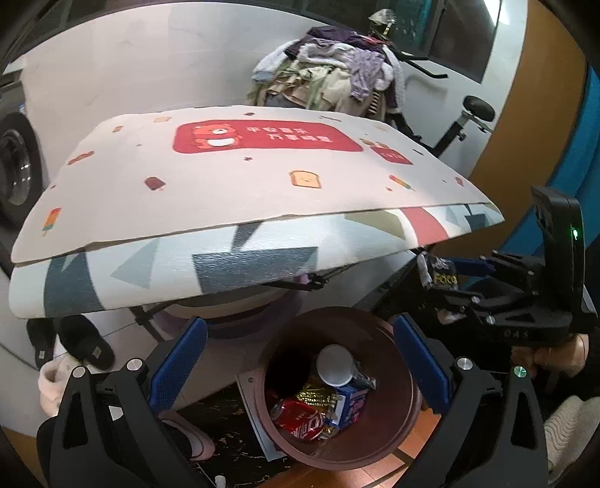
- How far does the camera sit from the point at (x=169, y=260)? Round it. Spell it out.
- eighteen centimetres
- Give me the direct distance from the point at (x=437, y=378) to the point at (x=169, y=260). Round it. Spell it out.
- twenty-one centimetres
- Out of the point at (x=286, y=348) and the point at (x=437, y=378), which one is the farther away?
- the point at (x=286, y=348)
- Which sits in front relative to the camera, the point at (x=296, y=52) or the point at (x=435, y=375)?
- the point at (x=435, y=375)
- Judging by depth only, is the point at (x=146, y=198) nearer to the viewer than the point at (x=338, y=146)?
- yes
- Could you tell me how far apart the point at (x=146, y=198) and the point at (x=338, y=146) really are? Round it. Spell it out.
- thirty-six centimetres
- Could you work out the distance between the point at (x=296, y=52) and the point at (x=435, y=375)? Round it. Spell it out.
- one hundred twenty-three centimetres
